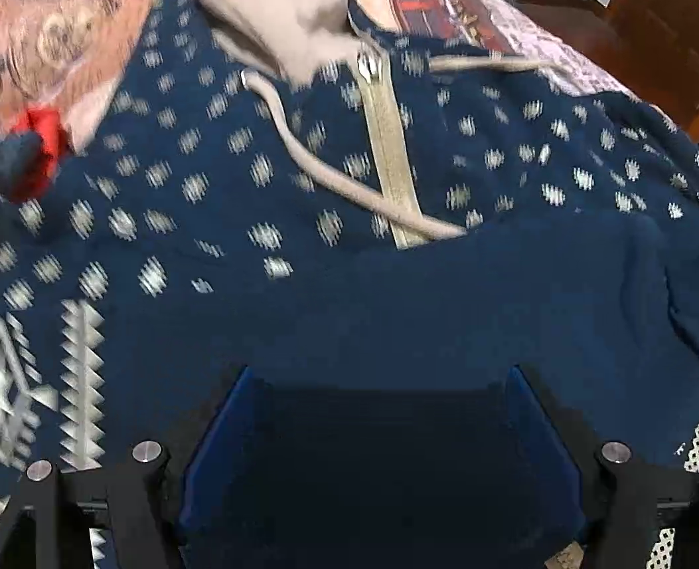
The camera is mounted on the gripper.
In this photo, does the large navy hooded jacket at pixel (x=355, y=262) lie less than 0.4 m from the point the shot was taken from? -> Yes.
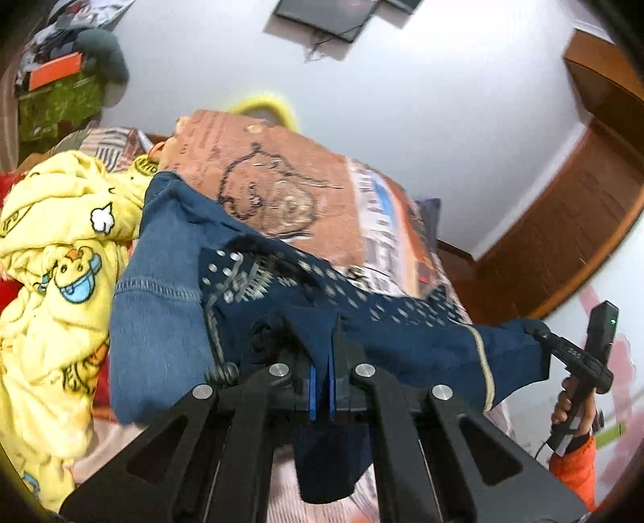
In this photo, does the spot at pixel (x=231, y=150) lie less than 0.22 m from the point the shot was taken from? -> No.
